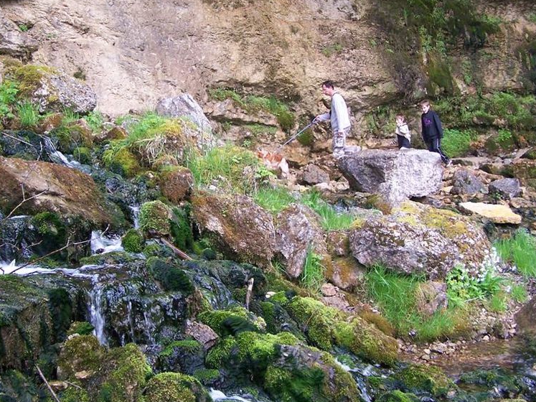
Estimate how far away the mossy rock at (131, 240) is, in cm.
562.9
